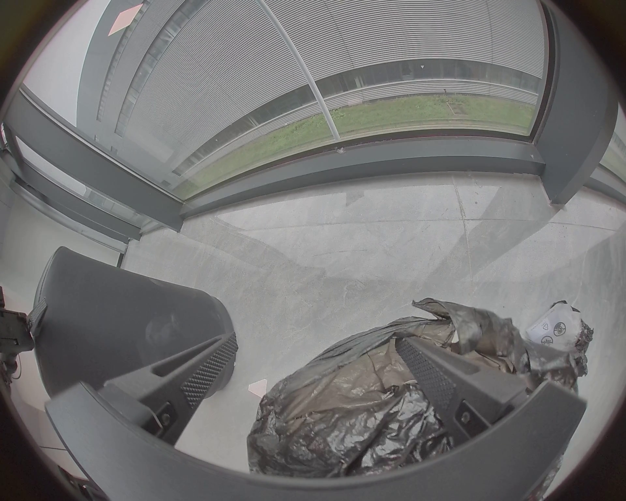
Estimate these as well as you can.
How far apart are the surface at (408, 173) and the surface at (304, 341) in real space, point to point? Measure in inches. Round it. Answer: 16 in
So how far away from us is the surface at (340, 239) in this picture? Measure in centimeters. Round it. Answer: 34 cm
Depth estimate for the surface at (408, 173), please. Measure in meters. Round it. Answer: 0.31 m
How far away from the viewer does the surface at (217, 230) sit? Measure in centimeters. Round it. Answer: 58 cm
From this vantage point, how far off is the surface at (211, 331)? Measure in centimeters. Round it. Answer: 33 cm
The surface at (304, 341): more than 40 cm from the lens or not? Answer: No
